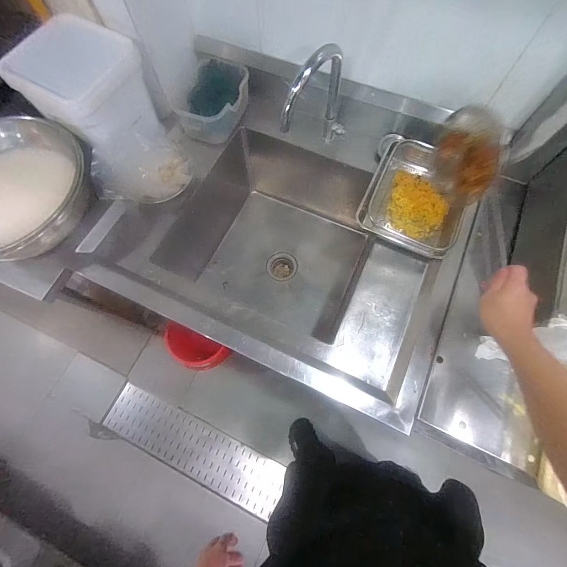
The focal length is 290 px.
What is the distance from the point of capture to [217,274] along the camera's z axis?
1.035m

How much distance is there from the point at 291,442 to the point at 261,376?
314 millimetres

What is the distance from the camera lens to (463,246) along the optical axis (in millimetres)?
693

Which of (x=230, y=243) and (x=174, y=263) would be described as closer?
(x=174, y=263)

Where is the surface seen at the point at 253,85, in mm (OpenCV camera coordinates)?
(-90, -592, 880)

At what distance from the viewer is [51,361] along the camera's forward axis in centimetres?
155.2

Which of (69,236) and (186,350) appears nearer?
(69,236)

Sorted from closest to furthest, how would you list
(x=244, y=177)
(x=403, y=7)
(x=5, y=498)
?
(x=403, y=7) < (x=244, y=177) < (x=5, y=498)

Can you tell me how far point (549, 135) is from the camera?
0.660 m

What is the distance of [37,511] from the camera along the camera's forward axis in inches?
47.20

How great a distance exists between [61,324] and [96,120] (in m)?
1.301

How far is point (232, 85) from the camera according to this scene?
0.810 metres

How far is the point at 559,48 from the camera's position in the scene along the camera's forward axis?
1.888ft

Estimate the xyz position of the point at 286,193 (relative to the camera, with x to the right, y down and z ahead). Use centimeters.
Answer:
(1.0, -33.3, 108.3)

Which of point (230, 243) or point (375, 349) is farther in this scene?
point (230, 243)

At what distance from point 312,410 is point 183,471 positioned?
0.629 m

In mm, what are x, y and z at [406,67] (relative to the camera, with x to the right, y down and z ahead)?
(297, -521, 710)

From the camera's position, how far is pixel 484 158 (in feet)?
2.119

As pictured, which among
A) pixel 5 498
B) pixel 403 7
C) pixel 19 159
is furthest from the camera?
pixel 5 498

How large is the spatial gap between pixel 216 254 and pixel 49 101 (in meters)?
0.565

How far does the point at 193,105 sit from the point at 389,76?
54.2 cm

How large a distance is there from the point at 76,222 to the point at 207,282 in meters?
0.405

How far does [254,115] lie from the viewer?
0.928m
